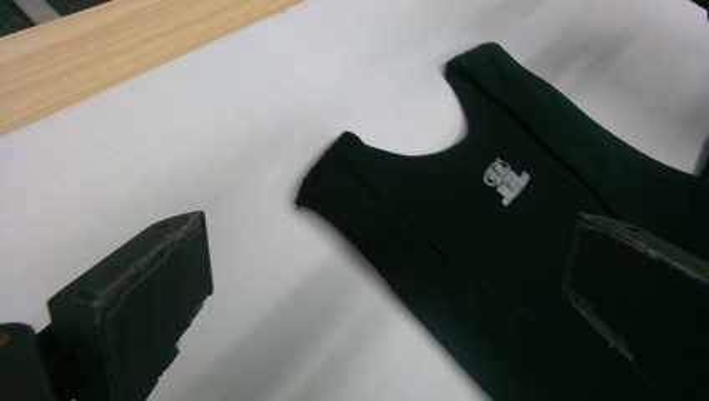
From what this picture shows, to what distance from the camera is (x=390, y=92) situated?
246mm

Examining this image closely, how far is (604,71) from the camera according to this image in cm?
30.5

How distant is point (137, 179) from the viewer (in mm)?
184

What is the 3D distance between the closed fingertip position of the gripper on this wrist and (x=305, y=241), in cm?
8.1

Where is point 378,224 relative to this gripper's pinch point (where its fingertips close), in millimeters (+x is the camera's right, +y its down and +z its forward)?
(3, 5, 79)

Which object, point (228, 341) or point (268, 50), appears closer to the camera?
point (228, 341)

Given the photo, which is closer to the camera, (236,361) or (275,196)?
(236,361)

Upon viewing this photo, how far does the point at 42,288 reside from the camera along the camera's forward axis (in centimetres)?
15.4

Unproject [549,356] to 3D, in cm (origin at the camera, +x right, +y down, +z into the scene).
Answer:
(9.5, 7.7, 17.7)

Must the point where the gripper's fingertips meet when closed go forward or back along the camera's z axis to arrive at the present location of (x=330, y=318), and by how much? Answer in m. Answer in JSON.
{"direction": "forward", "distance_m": 0.056}

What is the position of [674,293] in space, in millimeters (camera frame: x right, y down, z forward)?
(58, 17, 65)

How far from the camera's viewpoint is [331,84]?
0.24m

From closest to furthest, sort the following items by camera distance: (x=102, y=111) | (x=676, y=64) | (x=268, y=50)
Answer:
(x=102, y=111), (x=268, y=50), (x=676, y=64)

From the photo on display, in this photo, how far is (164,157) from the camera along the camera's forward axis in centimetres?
19.2

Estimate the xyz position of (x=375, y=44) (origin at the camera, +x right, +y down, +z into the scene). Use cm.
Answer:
(1.5, -11.5, 26.7)

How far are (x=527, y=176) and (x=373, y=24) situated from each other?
160 mm

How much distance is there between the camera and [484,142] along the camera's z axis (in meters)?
0.24

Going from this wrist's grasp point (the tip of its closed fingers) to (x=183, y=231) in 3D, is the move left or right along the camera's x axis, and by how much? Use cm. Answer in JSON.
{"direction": "left", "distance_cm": 4.7}

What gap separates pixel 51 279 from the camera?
156mm

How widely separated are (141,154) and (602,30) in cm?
39.5

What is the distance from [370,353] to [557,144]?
0.622 feet

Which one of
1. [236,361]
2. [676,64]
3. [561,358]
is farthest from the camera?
[676,64]

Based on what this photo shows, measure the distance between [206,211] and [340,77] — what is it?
125 millimetres

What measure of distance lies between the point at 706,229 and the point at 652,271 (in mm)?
236

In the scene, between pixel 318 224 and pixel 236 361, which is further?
pixel 318 224

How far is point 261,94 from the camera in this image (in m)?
0.22

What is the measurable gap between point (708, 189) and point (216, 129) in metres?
0.33
